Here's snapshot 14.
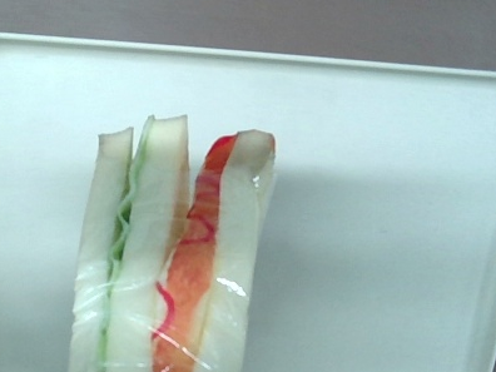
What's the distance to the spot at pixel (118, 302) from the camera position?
10.7 cm.
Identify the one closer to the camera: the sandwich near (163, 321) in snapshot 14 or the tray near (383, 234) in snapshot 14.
The sandwich.
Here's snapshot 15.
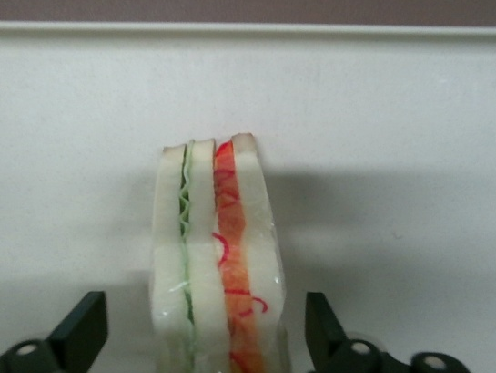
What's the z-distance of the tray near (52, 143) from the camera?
17.4 cm.
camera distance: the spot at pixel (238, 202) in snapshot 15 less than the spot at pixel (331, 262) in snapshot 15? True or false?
True.
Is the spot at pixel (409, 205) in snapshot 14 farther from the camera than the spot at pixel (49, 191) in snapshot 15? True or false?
True.
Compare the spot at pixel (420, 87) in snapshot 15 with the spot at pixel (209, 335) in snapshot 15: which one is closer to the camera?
The spot at pixel (209, 335) in snapshot 15.
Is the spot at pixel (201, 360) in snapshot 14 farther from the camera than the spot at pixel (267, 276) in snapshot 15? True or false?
False.
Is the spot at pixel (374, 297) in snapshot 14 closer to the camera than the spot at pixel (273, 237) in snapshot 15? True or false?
False.
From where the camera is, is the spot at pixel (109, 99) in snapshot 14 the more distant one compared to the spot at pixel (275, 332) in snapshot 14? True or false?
False.
